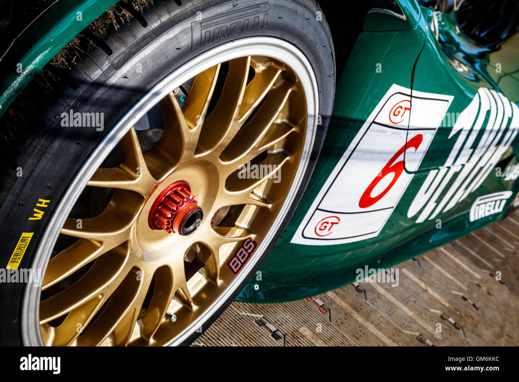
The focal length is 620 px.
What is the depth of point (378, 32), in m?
0.922
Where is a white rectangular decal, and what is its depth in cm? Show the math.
Position in the image: (373, 169)
Edge pixels: (319, 243), (430, 94)
Size in the image = √((430 − 319)² + (243 − 94)²) = 186 px
True size ≈ 32.6 cm
Depth = focal length × true size / size in the image = 620 × 32.6 / 186 = 108.7 cm
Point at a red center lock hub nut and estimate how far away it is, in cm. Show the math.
Position in the image: (176, 210)
Edge pixels: (151, 227), (195, 196)
Size in the image = √((195 − 151)² + (227 − 196)²) = 54 px
True size ≈ 7.0 cm
Depth = focal length × true size / size in the image = 620 × 7.0 / 54 = 80.4 cm
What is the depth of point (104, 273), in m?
0.816
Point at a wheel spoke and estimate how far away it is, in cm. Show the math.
Position in the image: (226, 108)
Edge pixels: (210, 149), (247, 56)
Size in the image = √((247 − 210)² + (149 − 56)²) = 100 px
True size ≈ 13.3 cm
Depth = focal length × true size / size in the image = 620 × 13.3 / 100 = 82.5 cm
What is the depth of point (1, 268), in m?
0.653
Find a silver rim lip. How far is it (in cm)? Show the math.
Position in the image: (128, 122)
Edge pixels: (20, 326), (298, 49)
Size in the image = √((298 − 20)² + (326 − 49)²) = 392 px
True size ≈ 45.1 cm
Depth = focal length × true size / size in the image = 620 × 45.1 / 392 = 71.3 cm
